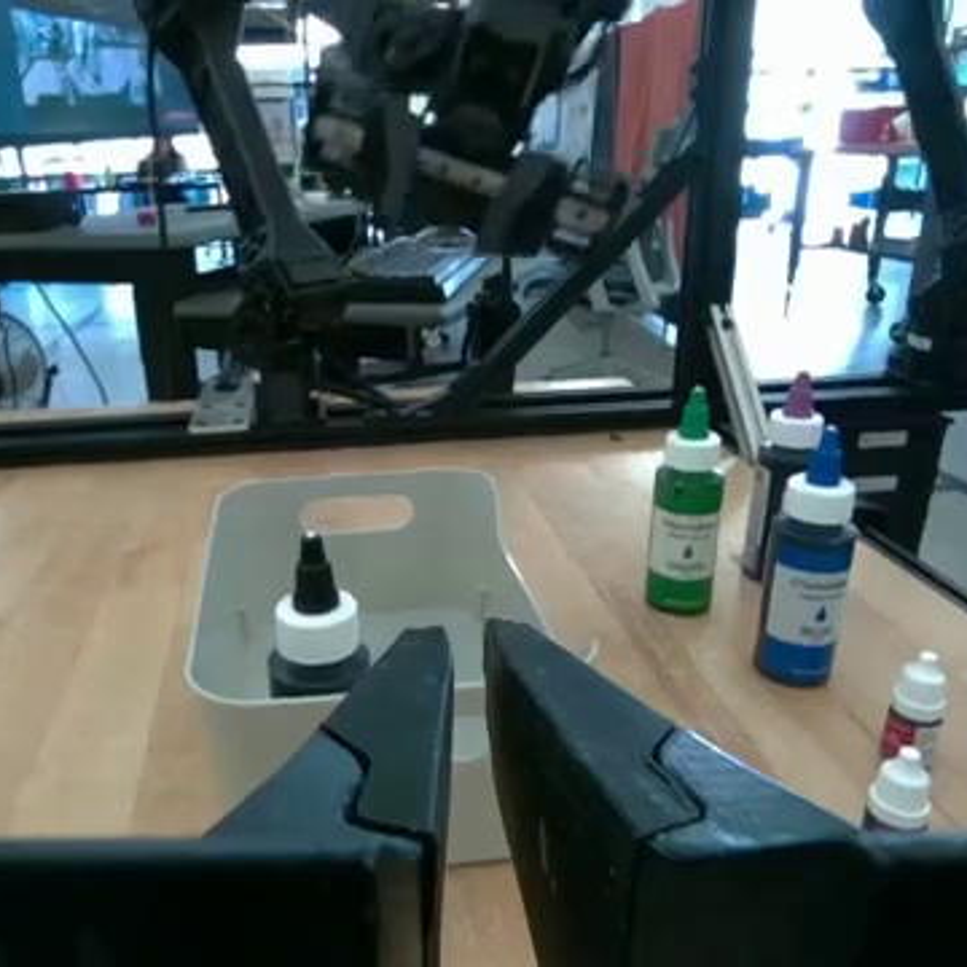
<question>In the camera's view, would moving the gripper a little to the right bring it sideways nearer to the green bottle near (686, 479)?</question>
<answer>yes</answer>
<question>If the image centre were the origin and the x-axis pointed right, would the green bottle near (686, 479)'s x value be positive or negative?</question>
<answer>positive</answer>
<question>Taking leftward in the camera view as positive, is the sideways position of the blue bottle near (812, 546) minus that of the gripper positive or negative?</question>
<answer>negative</answer>
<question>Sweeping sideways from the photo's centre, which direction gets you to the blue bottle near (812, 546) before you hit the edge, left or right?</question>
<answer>right</answer>
